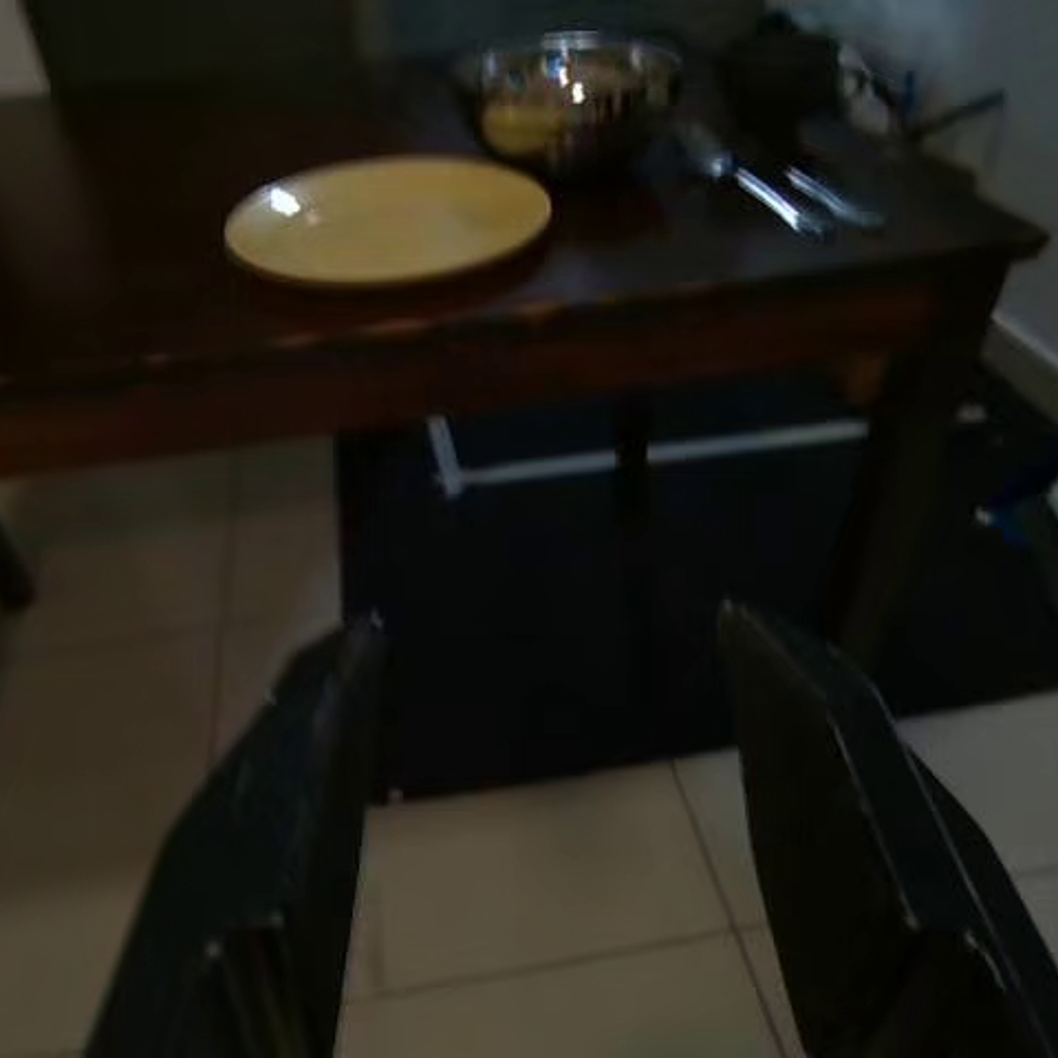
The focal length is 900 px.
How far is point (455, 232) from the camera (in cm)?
59.5
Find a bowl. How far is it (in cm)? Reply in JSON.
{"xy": [565, 104], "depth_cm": 60.7}
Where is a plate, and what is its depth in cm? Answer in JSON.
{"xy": [373, 221], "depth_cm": 62.8}
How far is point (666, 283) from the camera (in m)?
0.522
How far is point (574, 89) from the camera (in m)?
0.658
